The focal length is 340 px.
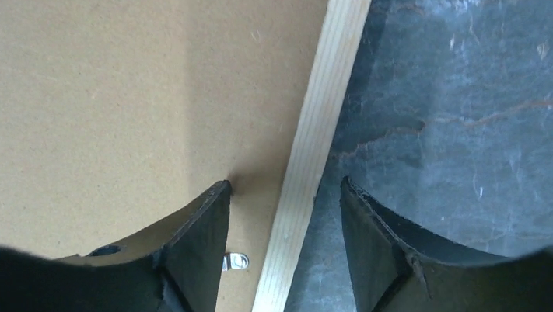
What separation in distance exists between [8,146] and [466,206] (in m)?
0.23

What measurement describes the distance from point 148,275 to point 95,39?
127 millimetres

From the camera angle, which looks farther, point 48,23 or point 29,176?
point 29,176

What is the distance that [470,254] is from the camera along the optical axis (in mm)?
68

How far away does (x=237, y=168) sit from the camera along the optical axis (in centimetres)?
15.7

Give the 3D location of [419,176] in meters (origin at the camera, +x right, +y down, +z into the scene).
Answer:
(0.063, 0.009, 0.145)

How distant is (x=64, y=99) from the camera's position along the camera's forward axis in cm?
16.3

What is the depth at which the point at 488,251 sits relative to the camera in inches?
5.79

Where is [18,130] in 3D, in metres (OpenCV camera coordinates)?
(-0.132, -0.013, 0.175)

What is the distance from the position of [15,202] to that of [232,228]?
0.12 m

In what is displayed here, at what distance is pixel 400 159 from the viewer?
145 millimetres

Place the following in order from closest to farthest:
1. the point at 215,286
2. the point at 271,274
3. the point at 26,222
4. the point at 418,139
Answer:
the point at 215,286 < the point at 418,139 < the point at 271,274 < the point at 26,222

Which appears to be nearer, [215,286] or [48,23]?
[215,286]

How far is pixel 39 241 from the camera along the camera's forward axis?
0.19m

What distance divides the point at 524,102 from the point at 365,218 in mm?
87

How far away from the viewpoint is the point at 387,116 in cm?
14.2

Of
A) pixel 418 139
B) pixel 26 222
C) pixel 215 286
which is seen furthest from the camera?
pixel 26 222

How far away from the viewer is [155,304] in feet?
0.22

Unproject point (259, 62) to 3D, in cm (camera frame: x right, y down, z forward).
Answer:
(-0.7, -4.0, 14.2)

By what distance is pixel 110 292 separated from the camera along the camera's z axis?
52mm

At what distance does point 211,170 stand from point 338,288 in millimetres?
86

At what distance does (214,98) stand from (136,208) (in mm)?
70
